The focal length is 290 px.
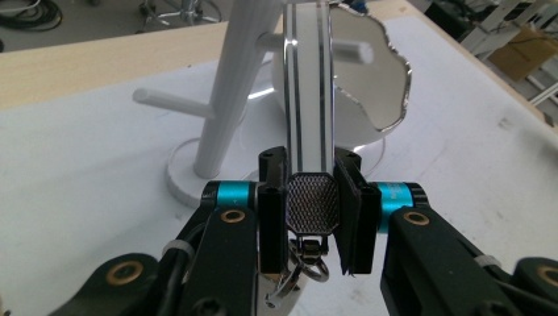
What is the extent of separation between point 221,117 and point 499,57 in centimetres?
333.7

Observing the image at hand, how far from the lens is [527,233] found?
0.352 metres

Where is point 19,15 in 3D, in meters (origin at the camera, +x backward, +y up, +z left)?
(-1.038, 0.521, 0.948)

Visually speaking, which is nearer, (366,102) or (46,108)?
(46,108)

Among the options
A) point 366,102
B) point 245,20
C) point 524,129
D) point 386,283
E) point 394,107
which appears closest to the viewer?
point 386,283

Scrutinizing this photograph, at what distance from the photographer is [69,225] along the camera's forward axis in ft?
0.581

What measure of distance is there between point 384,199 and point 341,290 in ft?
0.556

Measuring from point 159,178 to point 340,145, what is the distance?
149 mm

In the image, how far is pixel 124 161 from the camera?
0.697 ft

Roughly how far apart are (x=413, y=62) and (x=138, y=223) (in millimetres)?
507

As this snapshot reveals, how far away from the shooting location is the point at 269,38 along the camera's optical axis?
0.393 ft

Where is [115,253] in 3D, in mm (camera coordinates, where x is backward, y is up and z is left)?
(-178, -60, 103)

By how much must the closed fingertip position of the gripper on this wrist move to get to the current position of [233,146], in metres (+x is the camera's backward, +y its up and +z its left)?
(-0.131, 0.017, 0.048)

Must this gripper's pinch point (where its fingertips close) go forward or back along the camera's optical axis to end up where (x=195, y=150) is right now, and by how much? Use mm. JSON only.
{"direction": "forward", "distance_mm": 112}

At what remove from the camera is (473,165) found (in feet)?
1.286

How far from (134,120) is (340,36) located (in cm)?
19.8

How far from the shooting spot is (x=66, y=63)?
10.18 inches

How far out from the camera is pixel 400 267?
6.7 centimetres

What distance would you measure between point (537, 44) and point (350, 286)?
325.0 cm

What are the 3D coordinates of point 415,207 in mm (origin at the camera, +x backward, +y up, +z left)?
(-77, -13, -37)

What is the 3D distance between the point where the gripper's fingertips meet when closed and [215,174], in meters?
0.120

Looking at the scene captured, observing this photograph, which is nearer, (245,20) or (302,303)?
(245,20)

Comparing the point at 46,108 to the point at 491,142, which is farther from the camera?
the point at 491,142

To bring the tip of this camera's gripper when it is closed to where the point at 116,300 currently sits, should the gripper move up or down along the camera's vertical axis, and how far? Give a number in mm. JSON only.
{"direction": "down", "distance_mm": 17}

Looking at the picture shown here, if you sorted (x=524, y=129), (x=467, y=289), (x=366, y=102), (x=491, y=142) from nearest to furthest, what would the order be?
1. (x=467, y=289)
2. (x=366, y=102)
3. (x=491, y=142)
4. (x=524, y=129)

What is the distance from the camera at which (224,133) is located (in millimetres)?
175

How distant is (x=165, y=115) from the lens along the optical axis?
0.248 m
